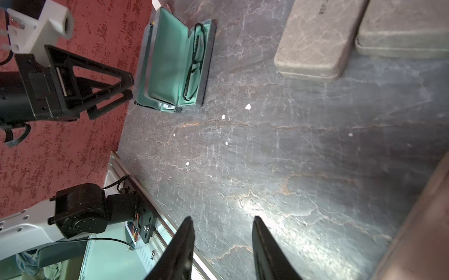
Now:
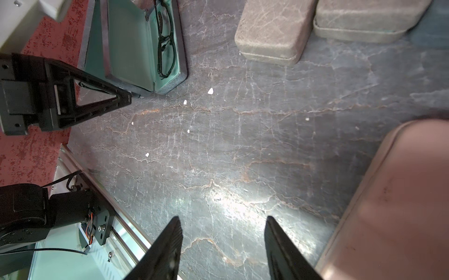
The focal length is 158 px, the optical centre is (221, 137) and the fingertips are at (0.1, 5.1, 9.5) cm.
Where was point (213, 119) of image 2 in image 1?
[251, 133]
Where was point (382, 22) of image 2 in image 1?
[434, 40]
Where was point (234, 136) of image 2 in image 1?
[272, 149]
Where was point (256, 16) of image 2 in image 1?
[295, 39]
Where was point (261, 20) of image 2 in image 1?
[301, 43]
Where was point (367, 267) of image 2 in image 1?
out of view
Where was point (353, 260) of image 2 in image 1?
out of view
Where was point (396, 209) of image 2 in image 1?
out of view
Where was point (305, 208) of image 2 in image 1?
[351, 225]
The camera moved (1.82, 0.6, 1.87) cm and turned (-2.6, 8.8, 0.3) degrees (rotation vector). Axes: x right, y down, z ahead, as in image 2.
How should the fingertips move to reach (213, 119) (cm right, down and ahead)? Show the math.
Same point in image 1: (251, 133)
Lens distortion: small
With the camera's turn undone = (251, 133) rotated by (2.6, -8.8, -0.3) degrees = (226, 126)
Disparity in x = 226 − 213 = 13 px
Pixels from centre = 226 − 221 = 5 px
Depth = (focal length × move right − pixels from centre × move ahead) ÷ disparity = (158 × 1.82 − 5 × 1.87) ÷ 13 = (287.56 − 9.35) ÷ 13 = 278.21 ÷ 13 = 21.4 cm
Right of the camera ≈ -1.0 cm
Down from the camera ≈ -2.3 cm
From the fingertips = (right, down, depth) − fingertips = (-1.0, -2.3, 21.4) − (0.1, 5.1, 9.5) = (-1.1, -7.4, 11.9) cm
Between the fingers? no
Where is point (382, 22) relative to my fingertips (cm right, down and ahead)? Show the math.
Same point in image 1: (434, 40)
Lens distortion: small
With the camera's turn undone = (434, 40) rotated by (2.6, -8.8, -0.3) degrees = (381, 46)
Disparity in y = 46 − 22 = 24 px
Pixels from centre = 46 − 137 = -91 px
Depth = (focal length × move down − pixels from centre × move ahead) ÷ disparity = (158 × 0.6 − (-91) × 1.87) ÷ 24 = (94.8 − (-170.17)) ÷ 24 = 264.97 ÷ 24 = 11.0 cm
Right of the camera ≈ 11.3 cm
Down from the camera ≈ -7.5 cm
From the fingertips = (right, down, depth) − fingertips = (11.3, -7.5, 11.0) − (0.1, 5.1, 9.5) = (11.2, -12.6, 1.5) cm
Between the fingers? no
